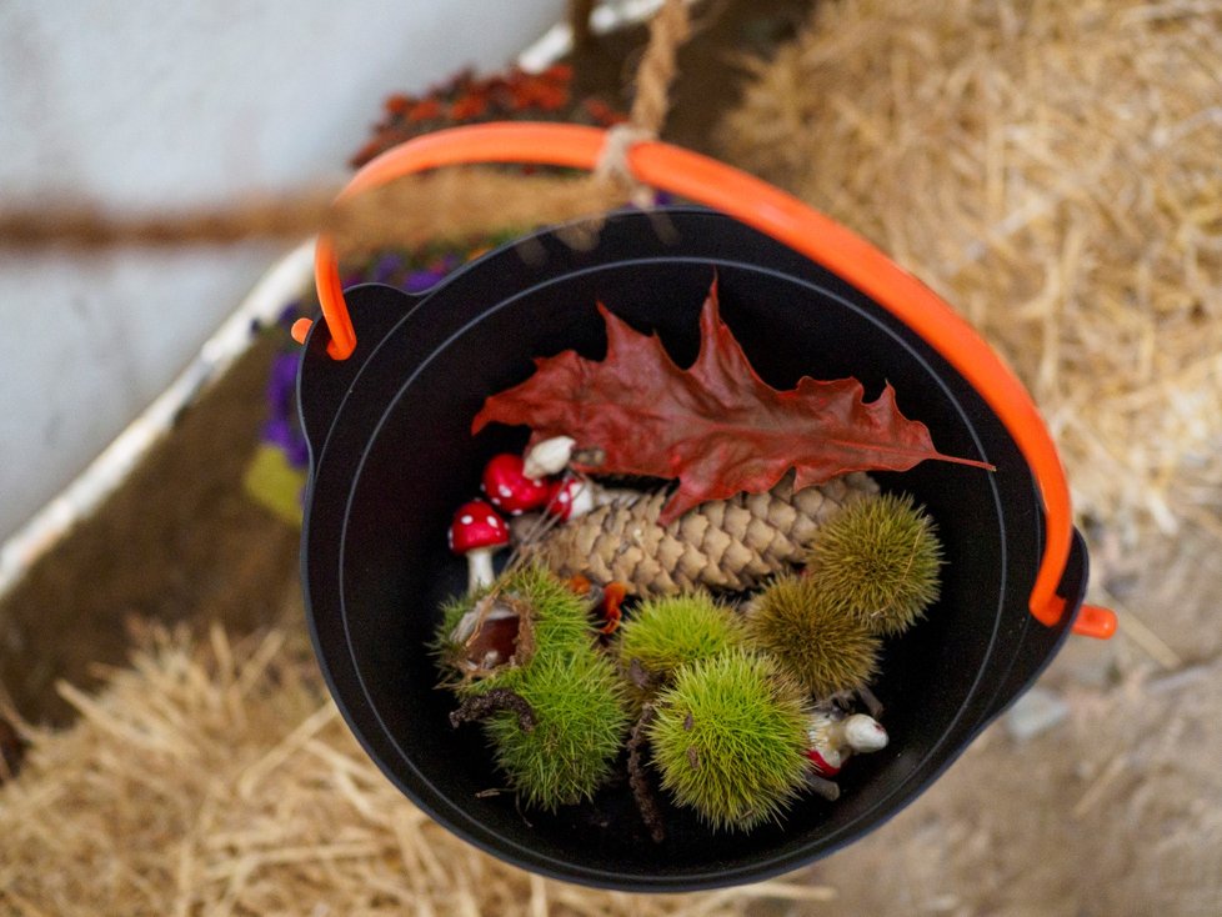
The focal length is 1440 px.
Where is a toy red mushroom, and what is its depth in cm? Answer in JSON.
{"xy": [477, 540], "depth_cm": 48.1}
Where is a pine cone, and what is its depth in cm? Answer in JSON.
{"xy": [696, 537], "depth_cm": 46.4}
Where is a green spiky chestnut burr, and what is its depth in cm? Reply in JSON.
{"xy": [536, 686], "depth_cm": 43.1}
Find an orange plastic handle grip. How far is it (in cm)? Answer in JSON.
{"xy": [782, 229], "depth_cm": 33.3}
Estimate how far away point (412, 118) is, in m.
0.639
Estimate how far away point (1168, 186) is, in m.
0.600
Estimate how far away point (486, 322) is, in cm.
47.2
